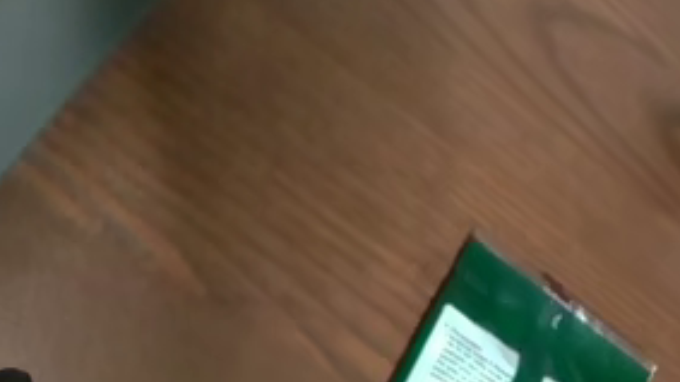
camera proximity pixel (385,320) vs pixel (6,318):
pixel (6,318)
pixel (356,219) range from camera:
41 centimetres
pixel (395,366) z distance from camera:
41 centimetres
